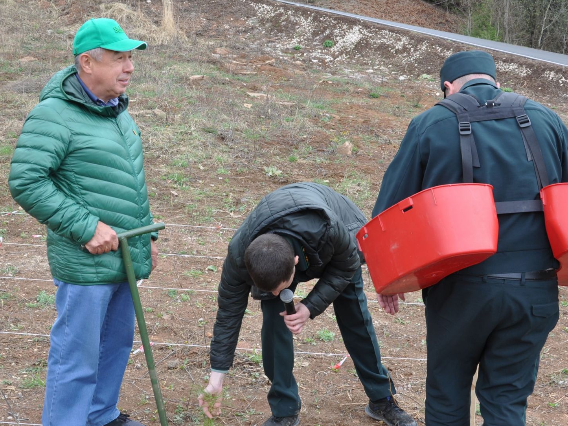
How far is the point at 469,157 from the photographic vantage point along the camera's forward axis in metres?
2.07

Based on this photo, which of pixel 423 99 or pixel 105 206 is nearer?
pixel 105 206

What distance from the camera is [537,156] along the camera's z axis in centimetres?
207

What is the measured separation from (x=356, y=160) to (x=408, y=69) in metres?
6.38

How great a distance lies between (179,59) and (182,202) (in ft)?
22.9

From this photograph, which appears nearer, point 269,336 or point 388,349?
point 269,336

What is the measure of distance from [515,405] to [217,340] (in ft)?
3.95

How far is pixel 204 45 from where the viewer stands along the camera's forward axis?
14.3m

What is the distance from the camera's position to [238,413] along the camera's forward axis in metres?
3.18

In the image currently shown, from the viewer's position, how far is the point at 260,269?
2121 mm

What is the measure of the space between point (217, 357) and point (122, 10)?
15.0m

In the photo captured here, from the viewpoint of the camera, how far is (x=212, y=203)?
248 inches

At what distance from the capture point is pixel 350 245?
2528 mm

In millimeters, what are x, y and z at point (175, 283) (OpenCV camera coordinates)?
(-825, 537, 4688)

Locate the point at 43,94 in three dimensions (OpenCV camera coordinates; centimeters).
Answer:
(-92, -45, 240)

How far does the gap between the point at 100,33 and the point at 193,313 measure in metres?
2.31

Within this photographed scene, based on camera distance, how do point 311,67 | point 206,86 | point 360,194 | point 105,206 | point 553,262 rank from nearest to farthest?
point 553,262, point 105,206, point 360,194, point 206,86, point 311,67

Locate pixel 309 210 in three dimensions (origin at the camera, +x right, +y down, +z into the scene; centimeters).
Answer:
(10, -1, 236)

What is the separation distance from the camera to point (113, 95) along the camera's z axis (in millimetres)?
2482

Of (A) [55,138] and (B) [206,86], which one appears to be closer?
(A) [55,138]

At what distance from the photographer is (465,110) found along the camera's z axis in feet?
6.95

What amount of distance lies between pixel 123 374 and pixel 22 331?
4.33 feet

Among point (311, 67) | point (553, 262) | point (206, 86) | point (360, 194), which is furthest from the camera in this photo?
point (311, 67)
